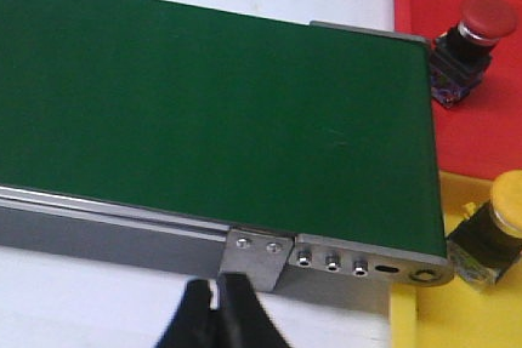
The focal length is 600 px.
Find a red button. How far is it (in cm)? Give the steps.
Position in the image: (488, 16)
Endpoints: (461, 16), (516, 16)
Span in pixels = 516 − 461 = 55 px
True span ≈ 3.6 cm
Distance from the camera = focal length × true span / span in pixels = 600 × 3.6 / 55 = 39.3 cm
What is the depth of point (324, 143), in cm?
32.7
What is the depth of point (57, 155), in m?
0.305
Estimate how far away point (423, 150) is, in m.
0.330
